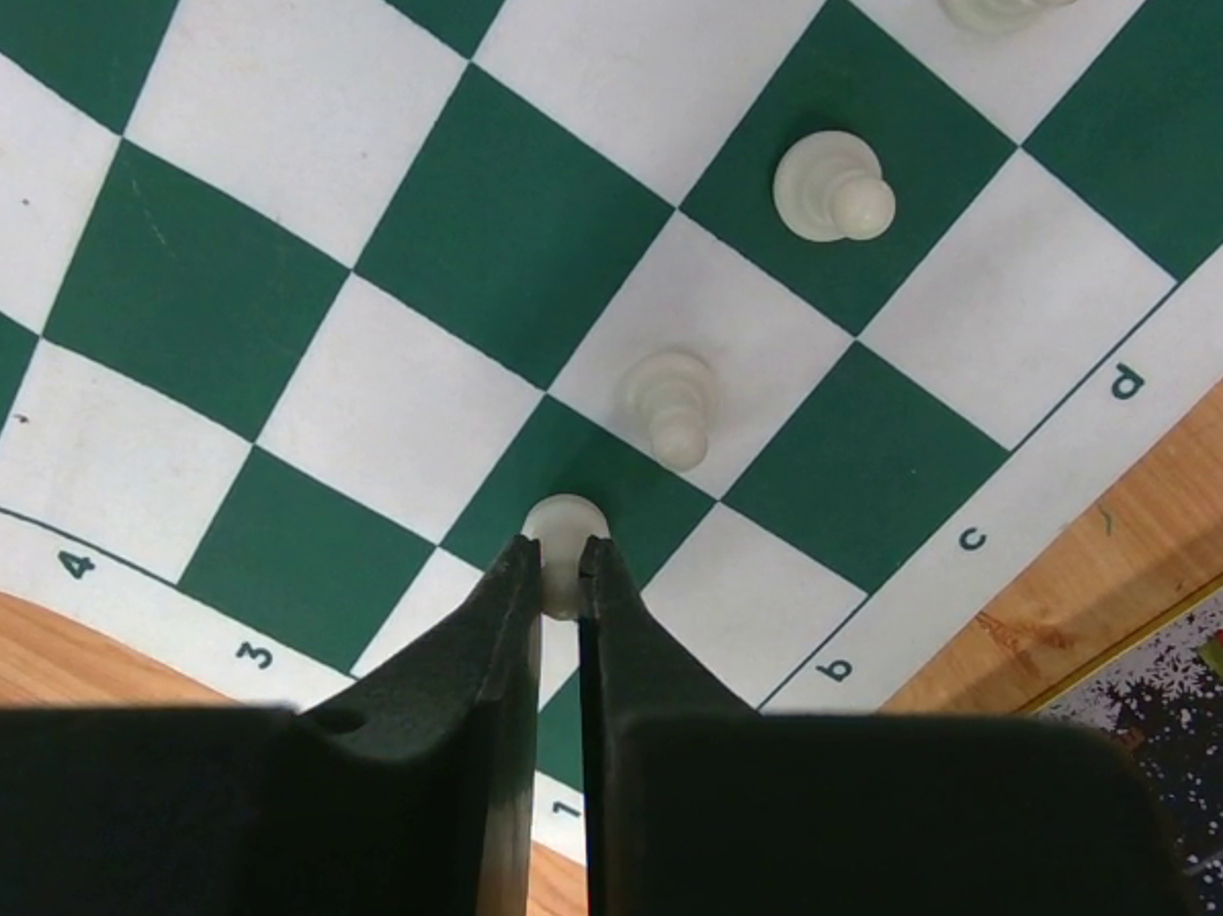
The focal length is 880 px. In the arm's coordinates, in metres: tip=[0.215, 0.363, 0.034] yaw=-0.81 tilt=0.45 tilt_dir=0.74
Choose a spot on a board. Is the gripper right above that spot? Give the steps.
Board: pixel (230, 234)
Where the gripper would land: (566, 542)
Offset right in the image ≈ -0.051 m
Offset up in the image ≈ 0.053 m
Image right, in the arm's axes = (cos(yaw), sin(yaw)) = (cos(-0.81), sin(-0.81)) = (0.689, -0.724)
Image up, in the arm's axes = (-sin(yaw), cos(yaw)) = (0.724, 0.689)
Move = offset right × image right + offset up × image up = -0.051 × (0.689, -0.724) + 0.053 × (0.724, 0.689) = (0.003, 0.073) m
New position = tip + move = (0.215, 0.363) + (0.003, 0.073) = (0.218, 0.436) m
Distance to move = √(0.003² + 0.073²) = 0.073 m
Lined up (within 0.02 m)? 0.073 ≥ 0.02, so no
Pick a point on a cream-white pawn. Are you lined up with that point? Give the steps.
Cream-white pawn: pixel (834, 197)
Where the gripper would land: (566, 542)
Offset right in the image ≈ 0.038 m
Offset up in the image ≈ 0.060 m
Image right, in the arm's axes = (cos(yaw), sin(yaw)) = (cos(-0.81), sin(-0.81)) = (0.689, -0.724)
Image up, in the arm's axes = (-sin(yaw), cos(yaw)) = (0.724, 0.689)
Move = offset right × image right + offset up × image up = 0.038 × (0.689, -0.724) + 0.060 × (0.724, 0.689) = (0.070, 0.014) m
New position = tip + move = (0.215, 0.363) + (0.070, 0.014) = (0.285, 0.377) m
Distance to move = √(0.070² + 0.014²) = 0.071 m
Lined up (within 0.02 m)? 0.071 ≥ 0.02, so no
